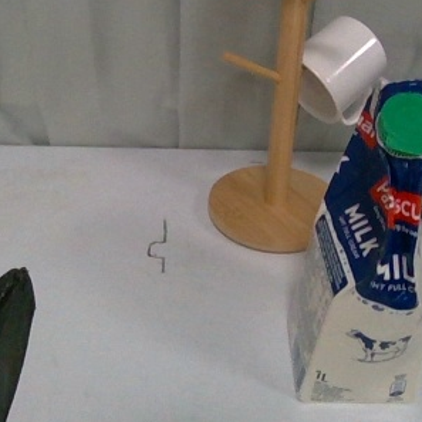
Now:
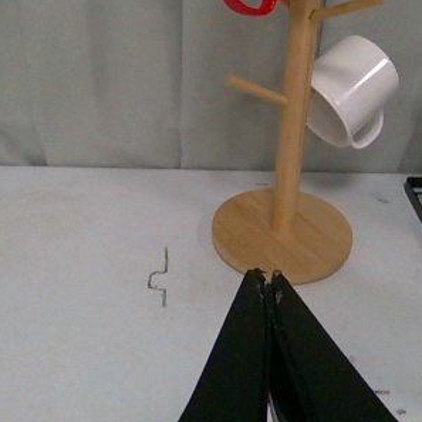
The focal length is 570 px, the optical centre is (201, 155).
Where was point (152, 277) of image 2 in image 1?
[152, 247]
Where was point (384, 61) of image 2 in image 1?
[372, 41]
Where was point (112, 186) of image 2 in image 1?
[113, 164]
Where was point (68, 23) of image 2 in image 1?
[71, 5]
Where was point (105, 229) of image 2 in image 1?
[107, 203]
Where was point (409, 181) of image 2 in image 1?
hidden
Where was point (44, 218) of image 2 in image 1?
[48, 193]
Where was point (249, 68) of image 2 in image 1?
[244, 49]
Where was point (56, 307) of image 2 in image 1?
[60, 274]
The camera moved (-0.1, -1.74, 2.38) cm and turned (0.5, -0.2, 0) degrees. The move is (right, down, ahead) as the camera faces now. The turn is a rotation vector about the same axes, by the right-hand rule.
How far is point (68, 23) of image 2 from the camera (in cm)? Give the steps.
Match in image 1: (71, 5)
Lens distortion: small
With the camera's turn undone = (71, 5) rotated by (-0.5, 0.2, 0) degrees = (73, 10)
Disparity in y = 10 − 23 = -13 px
Pixels from centre = 10 − 155 = -145 px
Depth = (focal length × move down − pixels from centre × move ahead) ÷ disparity = (570 × (-1.74) − (-145) × 2.38) ÷ (-13) = (-991.8 − (-345.1)) ÷ (-13) = -646.7 ÷ (-13) = 49.7 cm
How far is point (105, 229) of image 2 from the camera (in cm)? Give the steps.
Match in image 1: (107, 203)
Lens distortion: small
With the camera's turn undone = (107, 203) rotated by (-0.5, 0.2, 0) degrees = (109, 208)
Disparity in y = 208 − 229 = -21 px
Pixels from centre = 208 − 155 = 53 px
Depth = (focal length × move down − pixels from centre × move ahead) ÷ disparity = (570 × (-1.74) − 53 × 2.38) ÷ (-21) = (-991.8 − 126.14) ÷ (-21) = -1117.94 ÷ (-21) = 53.2 cm
